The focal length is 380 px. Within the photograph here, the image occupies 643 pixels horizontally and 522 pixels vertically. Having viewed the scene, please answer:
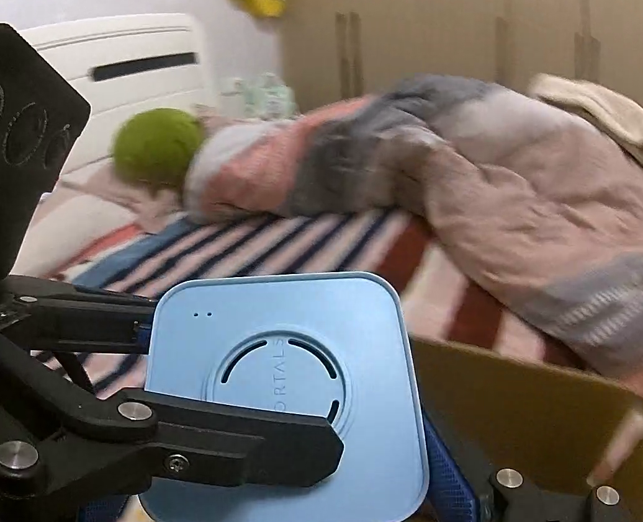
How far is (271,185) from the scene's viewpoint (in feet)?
2.414

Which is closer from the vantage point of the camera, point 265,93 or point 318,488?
point 318,488

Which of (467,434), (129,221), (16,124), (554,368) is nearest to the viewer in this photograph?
(16,124)

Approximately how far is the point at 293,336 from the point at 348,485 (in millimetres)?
44

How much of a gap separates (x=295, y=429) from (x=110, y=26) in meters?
1.454

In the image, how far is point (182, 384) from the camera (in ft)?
0.315

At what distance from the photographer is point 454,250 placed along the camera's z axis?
2.075 feet

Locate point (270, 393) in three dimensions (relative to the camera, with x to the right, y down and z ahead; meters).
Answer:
(-0.013, 0.035, 0.096)

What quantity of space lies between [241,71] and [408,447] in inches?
81.38

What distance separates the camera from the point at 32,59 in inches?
2.67

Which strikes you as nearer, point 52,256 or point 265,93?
point 52,256

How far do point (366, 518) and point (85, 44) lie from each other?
4.573ft

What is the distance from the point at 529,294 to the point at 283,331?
0.468 m

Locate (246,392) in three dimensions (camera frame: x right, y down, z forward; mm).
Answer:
(-20, 35, 96)

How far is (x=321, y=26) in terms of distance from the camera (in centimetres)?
189.1

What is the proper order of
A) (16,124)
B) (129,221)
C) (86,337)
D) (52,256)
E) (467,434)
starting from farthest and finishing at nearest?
(129,221) > (52,256) > (467,434) > (86,337) > (16,124)

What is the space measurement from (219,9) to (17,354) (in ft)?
6.642

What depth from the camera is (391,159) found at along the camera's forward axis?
75.0cm

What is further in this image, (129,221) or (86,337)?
(129,221)

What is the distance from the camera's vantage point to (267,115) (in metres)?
1.876

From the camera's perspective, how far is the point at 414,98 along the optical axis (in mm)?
720

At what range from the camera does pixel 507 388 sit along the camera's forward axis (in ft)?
0.564

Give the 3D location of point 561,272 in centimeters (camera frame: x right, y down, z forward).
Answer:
(33.1, 0.8, 44.9)
